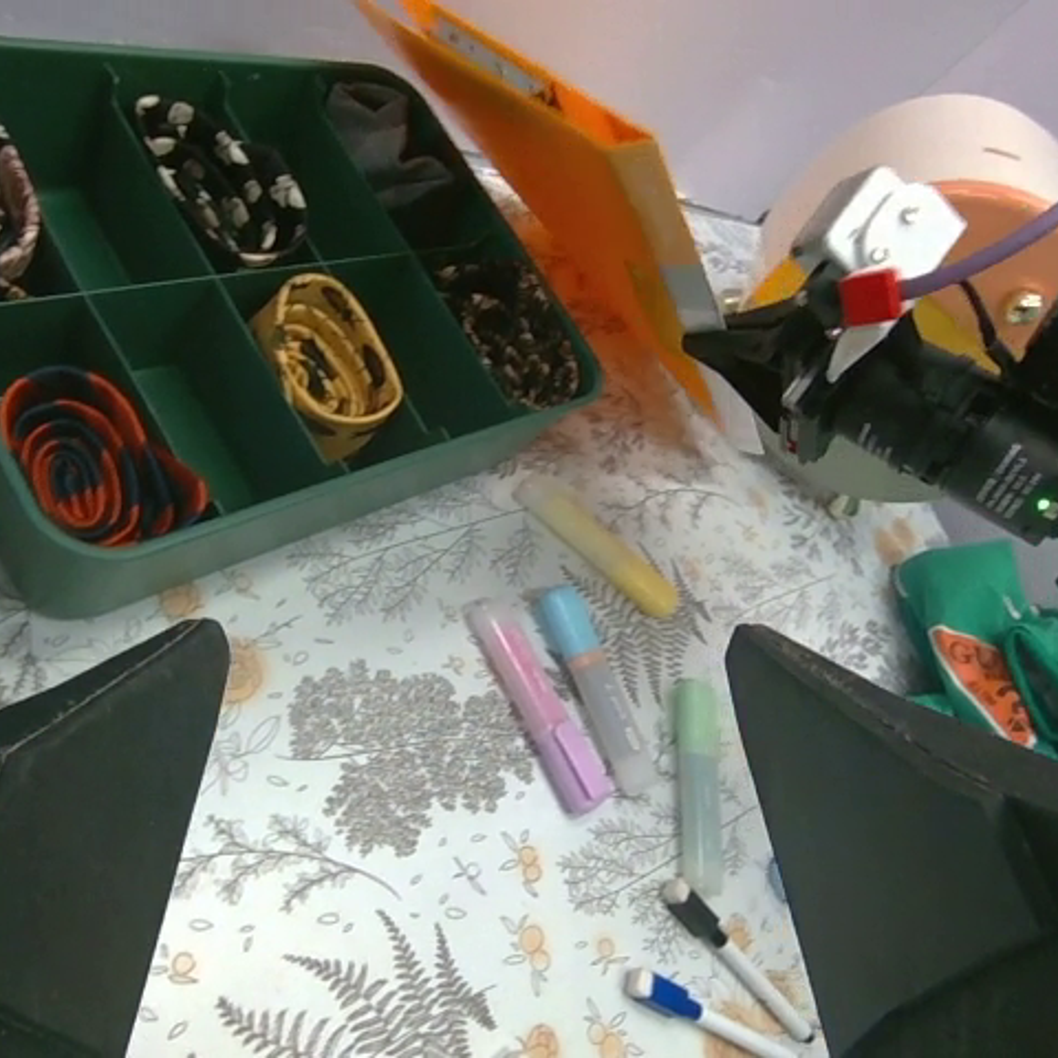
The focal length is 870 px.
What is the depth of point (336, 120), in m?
0.479
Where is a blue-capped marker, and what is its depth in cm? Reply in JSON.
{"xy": [567, 618], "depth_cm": 47.1}
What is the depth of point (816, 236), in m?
0.323
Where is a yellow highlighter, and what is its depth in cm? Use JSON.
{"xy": [541, 497], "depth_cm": 51.5}
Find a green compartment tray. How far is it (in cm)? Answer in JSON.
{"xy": [131, 303], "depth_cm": 36.2}
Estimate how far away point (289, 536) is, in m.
0.392
